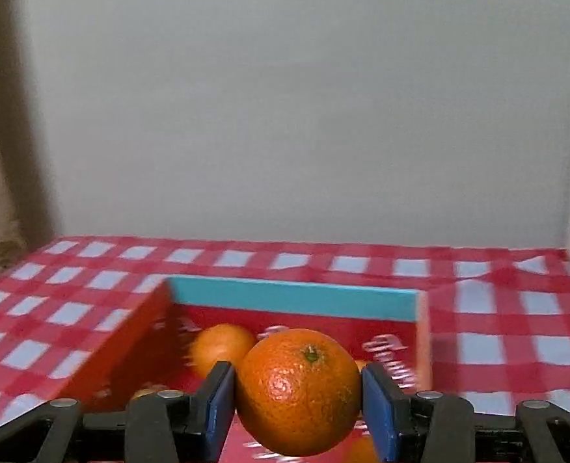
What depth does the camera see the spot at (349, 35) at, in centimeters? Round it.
45
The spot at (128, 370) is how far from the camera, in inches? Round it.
10
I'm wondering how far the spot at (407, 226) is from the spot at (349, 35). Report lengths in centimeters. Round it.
21
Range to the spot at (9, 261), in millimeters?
574
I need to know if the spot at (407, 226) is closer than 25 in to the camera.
yes
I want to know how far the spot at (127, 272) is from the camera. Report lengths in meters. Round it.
0.45
